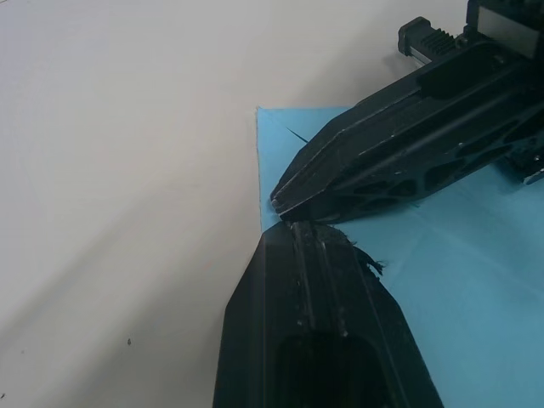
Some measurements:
Question: am i right that the spot at pixel (x=222, y=157) is further from camera than the spot at pixel (x=485, y=87)
Return a boolean.
Answer: true

Question: Quick check: how far is the spot at pixel (x=485, y=87) from the spot at pixel (x=222, y=157) (centimetres)? Number only.
Answer: 8.5

Question: The spot at pixel (x=514, y=225) is how far from the camera (centimetres)? Number only.
Answer: 10.2

Question: Give the depth of the spot at pixel (x=81, y=393) relative to the camera. Answer in centimetres. Number only.
Answer: 8.6

